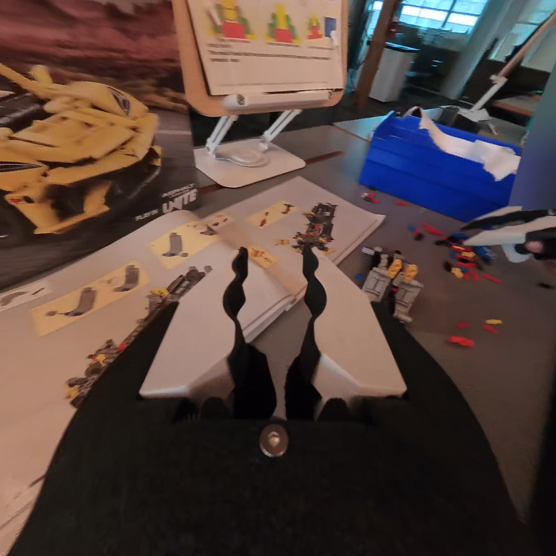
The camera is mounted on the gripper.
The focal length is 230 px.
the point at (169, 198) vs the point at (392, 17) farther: The point at (392, 17).
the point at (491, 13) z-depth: 4.43 m.
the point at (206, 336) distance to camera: 0.08 m.
